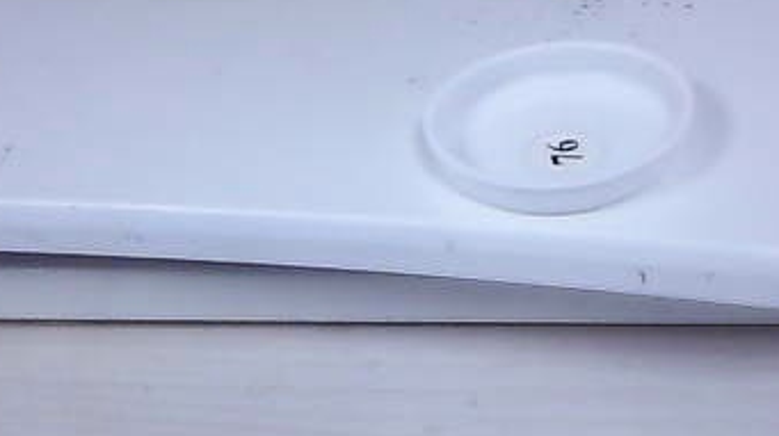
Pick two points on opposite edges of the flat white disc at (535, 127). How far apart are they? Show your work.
Physical size ≈ 6.7 cm
Edges: (421, 127), (693, 127)
Size in the image = 693 − 421 = 272 px
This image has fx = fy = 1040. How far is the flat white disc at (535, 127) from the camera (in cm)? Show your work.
Depth = focal length × physical size ÷ size in the image = 1040 × 6.7 ÷ 272 = 25.6 cm
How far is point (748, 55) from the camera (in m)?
0.29
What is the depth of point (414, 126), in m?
0.28
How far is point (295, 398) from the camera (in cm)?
29.0
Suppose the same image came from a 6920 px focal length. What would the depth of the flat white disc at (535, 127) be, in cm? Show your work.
Depth = focal length × physical size ÷ size in the image = 6920 × 6.7 ÷ 272 = 170.5 cm
